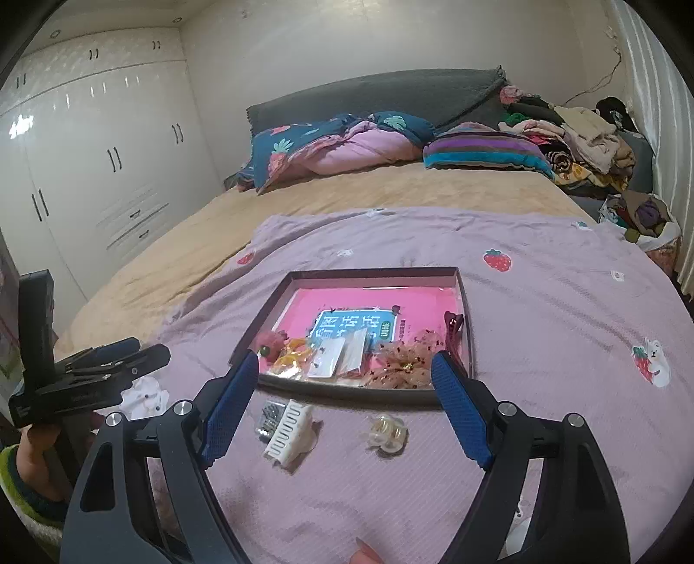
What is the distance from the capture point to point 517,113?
3.839 feet

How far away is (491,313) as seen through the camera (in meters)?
0.347

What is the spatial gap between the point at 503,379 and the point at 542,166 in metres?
1.137

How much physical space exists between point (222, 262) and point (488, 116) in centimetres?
196.1

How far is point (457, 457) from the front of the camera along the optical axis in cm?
20.6

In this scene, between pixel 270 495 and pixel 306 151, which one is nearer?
pixel 270 495

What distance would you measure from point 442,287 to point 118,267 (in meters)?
2.332

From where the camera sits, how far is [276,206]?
3.441ft

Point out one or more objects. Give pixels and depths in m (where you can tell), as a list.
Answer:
- small grey packet (269, 417): 0.270 m
- clear clip (387, 431)
- shallow box (347, 387): 0.268 m
- dotted peach bow (399, 360): 0.300 m

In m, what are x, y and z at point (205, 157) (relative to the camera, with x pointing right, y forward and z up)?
(-1.518, 2.376, 1.393)

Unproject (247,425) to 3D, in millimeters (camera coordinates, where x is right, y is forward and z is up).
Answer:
(-120, 281, -174)

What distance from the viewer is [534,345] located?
281 mm

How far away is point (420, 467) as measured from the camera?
0.208 m

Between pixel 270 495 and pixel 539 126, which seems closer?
pixel 270 495

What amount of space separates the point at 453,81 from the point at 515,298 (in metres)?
1.922

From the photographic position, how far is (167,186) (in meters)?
2.000

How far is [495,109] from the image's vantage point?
4.588ft

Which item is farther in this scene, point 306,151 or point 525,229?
point 306,151
